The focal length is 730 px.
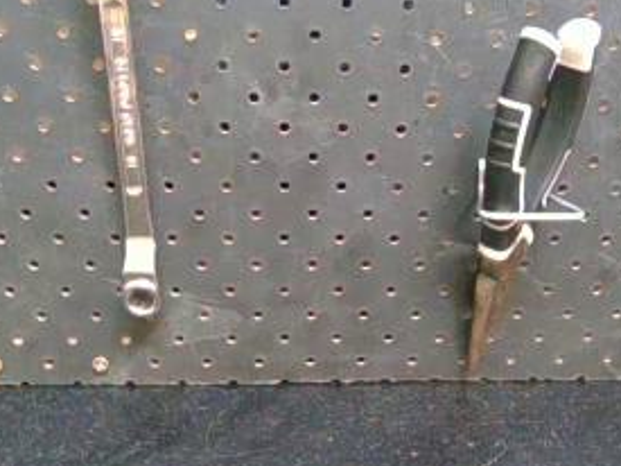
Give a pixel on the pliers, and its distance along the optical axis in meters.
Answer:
(529, 123), 0.286 meters

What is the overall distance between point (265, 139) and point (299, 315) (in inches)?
3.50

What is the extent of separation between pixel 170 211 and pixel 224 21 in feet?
0.287

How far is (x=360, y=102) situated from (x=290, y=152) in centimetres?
3.8

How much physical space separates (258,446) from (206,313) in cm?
7.1

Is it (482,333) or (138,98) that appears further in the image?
(482,333)

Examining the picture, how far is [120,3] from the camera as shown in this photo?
296 millimetres

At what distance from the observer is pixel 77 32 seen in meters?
0.314

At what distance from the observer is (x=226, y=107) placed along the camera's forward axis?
1.070 feet

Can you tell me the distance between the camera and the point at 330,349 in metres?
0.368

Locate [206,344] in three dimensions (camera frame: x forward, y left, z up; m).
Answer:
(0.365, 0.052, -0.056)

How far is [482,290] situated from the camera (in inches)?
13.49

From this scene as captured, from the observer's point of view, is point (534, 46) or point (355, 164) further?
point (355, 164)

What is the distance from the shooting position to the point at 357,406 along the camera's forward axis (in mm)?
357

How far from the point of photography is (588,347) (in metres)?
0.372

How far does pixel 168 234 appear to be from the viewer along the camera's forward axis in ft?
1.134

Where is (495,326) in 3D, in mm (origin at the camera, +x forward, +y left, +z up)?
(366, -94, -48)

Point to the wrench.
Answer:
(123,111)

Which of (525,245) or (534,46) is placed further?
(525,245)
